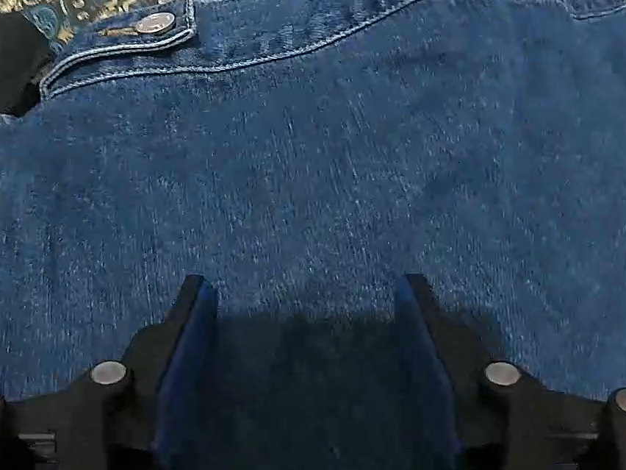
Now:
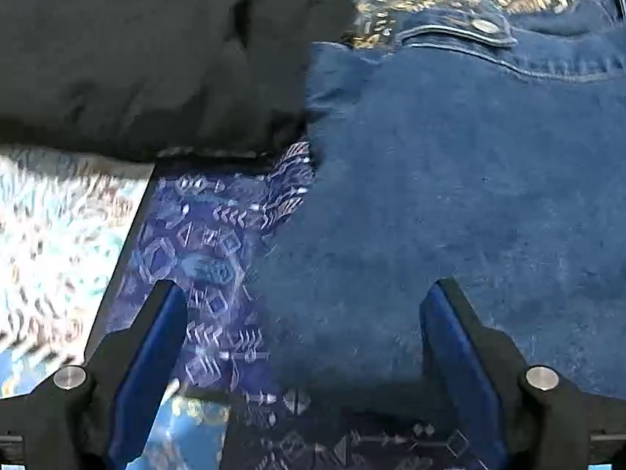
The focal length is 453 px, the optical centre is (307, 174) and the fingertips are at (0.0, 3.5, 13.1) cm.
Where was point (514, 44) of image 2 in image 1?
[196, 34]
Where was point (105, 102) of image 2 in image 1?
out of view
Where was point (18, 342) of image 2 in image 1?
out of view
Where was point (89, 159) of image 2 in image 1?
out of view
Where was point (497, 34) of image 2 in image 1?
[167, 31]
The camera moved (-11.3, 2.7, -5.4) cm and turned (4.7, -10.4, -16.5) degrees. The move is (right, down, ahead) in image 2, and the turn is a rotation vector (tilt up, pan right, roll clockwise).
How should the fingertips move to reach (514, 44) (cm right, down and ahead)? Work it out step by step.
Match in image 1: (196, 34)
Lens distortion: too large to triangulate
Depth by eye ≈ 23.2 cm
Right of the camera ≈ 11.9 cm
Down from the camera ≈ -7.4 cm
From the fingertips = (right, down, depth) − fingertips = (11.9, -7.4, 23.2) − (0.0, 3.5, 13.1) = (11.9, -10.9, 10.1) cm
Between the fingers? no
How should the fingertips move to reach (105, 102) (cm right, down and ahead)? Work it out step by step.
Match in image 1: out of view, so can't triangulate
Depth by eye ≈ 21.3 cm
Right of the camera ≈ -10.3 cm
Down from the camera ≈ -3.7 cm
From the fingertips = (right, down, depth) − fingertips = (-10.3, -3.7, 21.3) − (0.0, 3.5, 13.1) = (-10.3, -7.2, 8.2) cm
Between the fingers? no
